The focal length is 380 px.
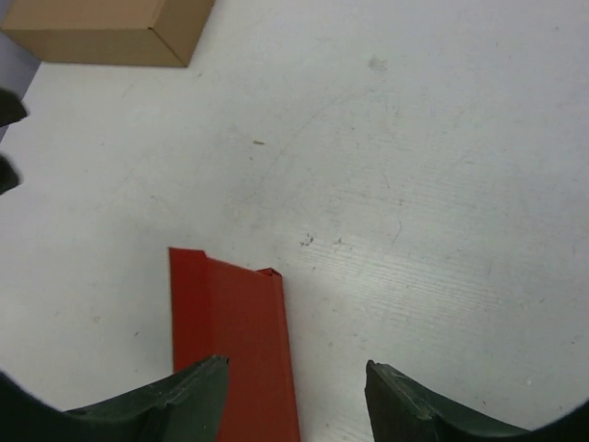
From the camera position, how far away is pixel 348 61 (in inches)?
13.44

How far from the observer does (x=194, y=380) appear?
3.82 inches

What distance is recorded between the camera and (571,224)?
0.243m

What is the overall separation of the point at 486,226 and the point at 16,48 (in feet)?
2.144

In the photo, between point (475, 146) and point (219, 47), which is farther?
point (219, 47)

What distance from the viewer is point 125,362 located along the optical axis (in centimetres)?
33.6

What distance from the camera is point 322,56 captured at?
0.353 meters

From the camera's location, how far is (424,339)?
25.5 centimetres

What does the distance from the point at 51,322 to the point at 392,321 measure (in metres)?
0.338

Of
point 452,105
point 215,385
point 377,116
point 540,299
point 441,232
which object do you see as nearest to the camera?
point 215,385

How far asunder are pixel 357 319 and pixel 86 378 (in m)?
0.260

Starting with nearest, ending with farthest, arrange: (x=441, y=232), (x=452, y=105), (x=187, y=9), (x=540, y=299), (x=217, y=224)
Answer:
(x=540, y=299) → (x=441, y=232) → (x=452, y=105) → (x=217, y=224) → (x=187, y=9)

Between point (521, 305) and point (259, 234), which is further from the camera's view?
point (259, 234)

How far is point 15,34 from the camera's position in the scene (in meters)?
0.477

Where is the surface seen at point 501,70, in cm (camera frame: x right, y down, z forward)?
(16.0, -11.6, 28.8)

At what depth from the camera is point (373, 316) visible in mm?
272

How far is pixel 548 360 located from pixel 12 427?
0.270m

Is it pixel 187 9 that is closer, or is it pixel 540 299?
pixel 540 299

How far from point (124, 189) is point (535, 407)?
1.295ft

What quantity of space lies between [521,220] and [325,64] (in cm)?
21.3

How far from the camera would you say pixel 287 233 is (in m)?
0.315

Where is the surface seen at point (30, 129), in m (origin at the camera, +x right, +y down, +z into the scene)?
(-0.346, -0.120, 0.491)

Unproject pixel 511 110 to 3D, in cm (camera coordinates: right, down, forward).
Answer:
(16.1, -8.2, 27.8)
